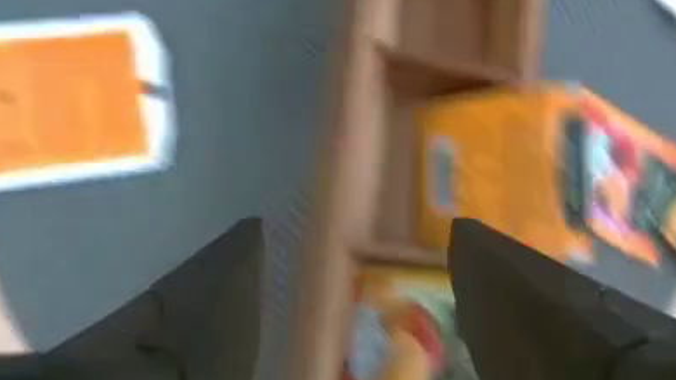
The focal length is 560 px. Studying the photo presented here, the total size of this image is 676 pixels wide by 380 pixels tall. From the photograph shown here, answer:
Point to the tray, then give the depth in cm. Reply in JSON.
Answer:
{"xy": [429, 91], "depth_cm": 25.6}

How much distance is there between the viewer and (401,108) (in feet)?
0.87

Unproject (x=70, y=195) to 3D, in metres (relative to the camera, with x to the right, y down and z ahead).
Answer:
(-0.109, 0.002, 0.224)

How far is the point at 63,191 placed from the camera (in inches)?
8.77

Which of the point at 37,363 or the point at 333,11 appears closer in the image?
the point at 37,363

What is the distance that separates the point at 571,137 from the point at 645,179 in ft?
0.40

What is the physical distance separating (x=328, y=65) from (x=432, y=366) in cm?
13.7

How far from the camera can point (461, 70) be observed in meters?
0.23

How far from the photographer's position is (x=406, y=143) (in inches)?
10.46

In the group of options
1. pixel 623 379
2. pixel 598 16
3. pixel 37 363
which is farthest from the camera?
pixel 598 16

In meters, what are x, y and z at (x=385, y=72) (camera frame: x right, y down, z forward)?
(0.020, -0.051, 0.241)

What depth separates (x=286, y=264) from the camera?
251 millimetres

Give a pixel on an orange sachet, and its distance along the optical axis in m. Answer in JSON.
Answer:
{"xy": [498, 169], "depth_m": 0.233}

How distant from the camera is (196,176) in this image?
24.0 centimetres

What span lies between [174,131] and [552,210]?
6.13 inches

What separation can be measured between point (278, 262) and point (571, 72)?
0.606ft

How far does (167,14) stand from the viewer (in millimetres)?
237

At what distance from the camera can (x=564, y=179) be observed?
215 mm

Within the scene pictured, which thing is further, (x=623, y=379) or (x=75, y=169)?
(x=75, y=169)
